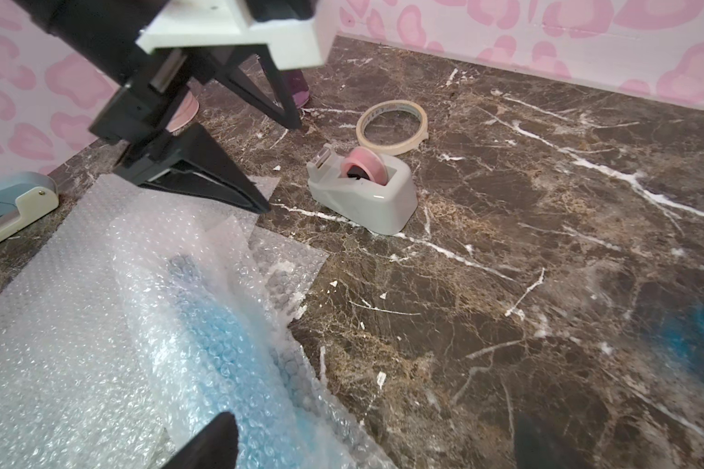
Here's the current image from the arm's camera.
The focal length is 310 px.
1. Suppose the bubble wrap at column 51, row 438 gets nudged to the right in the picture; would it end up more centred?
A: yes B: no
A
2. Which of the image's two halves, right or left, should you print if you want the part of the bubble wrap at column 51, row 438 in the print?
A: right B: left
B
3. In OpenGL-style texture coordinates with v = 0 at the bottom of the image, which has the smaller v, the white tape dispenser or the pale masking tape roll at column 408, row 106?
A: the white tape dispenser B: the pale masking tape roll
A
